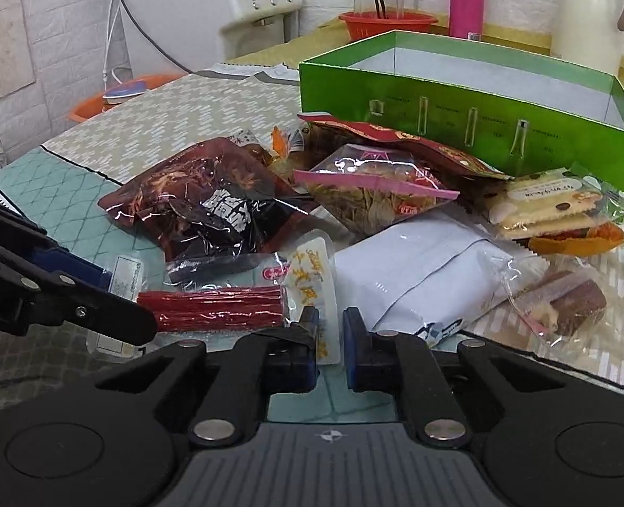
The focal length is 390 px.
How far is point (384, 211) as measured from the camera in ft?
0.65

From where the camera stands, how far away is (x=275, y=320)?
0.18 meters

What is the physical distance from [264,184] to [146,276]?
0.09 meters

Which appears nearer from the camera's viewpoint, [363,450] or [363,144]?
[363,450]

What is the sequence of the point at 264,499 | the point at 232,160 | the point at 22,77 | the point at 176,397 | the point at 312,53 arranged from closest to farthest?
the point at 264,499
the point at 176,397
the point at 232,160
the point at 312,53
the point at 22,77

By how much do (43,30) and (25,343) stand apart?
1.01 m

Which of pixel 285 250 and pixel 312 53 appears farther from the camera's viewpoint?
pixel 312 53

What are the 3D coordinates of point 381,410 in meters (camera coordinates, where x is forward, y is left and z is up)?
(0.150, -0.028, -0.064)

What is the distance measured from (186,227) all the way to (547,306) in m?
0.19

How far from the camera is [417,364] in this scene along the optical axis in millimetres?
80

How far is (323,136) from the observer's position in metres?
0.23

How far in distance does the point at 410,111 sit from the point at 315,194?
0.396 ft

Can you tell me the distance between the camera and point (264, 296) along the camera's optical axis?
18.6 centimetres

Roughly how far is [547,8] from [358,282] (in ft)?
2.35

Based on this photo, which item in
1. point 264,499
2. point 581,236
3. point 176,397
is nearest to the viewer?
point 264,499

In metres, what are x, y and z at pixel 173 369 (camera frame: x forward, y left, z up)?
(0.077, 0.029, -0.025)

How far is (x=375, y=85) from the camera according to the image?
10.75 inches

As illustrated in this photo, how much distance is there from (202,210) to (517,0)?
2.333 feet

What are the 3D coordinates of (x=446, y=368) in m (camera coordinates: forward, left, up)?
(0.082, -0.030, -0.026)

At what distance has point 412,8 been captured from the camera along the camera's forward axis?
683mm

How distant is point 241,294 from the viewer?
0.19 metres

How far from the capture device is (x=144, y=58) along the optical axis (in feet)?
2.88

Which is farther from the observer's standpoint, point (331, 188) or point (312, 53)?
point (312, 53)
